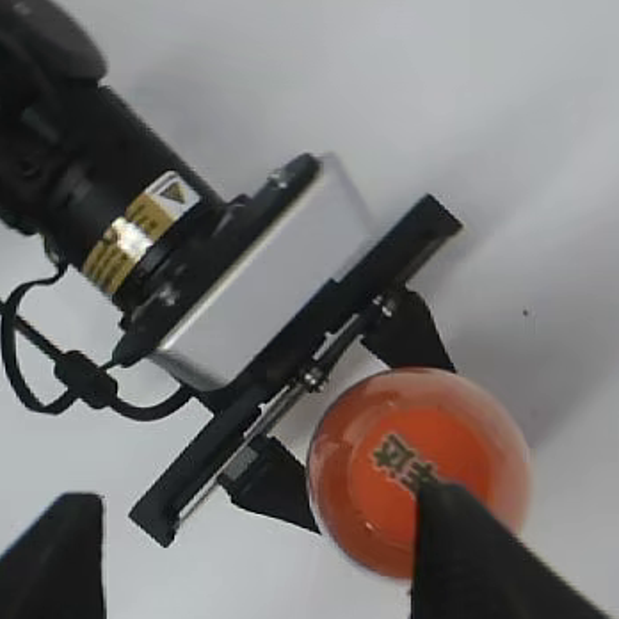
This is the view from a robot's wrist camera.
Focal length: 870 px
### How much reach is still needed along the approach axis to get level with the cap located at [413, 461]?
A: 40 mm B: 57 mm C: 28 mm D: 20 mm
B

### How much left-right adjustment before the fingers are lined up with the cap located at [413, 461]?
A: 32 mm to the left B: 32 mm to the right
B

